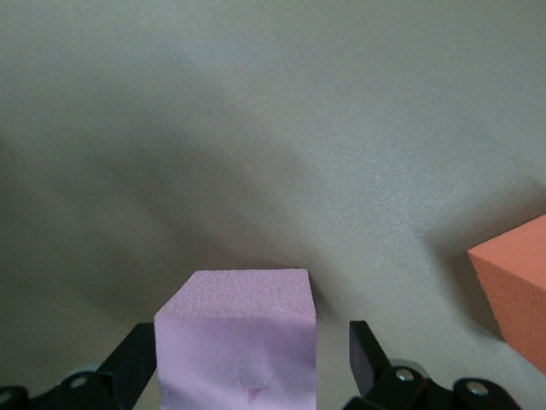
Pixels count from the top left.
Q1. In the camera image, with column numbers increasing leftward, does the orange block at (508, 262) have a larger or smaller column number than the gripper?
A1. smaller

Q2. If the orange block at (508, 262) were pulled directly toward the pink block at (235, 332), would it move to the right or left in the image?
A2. left

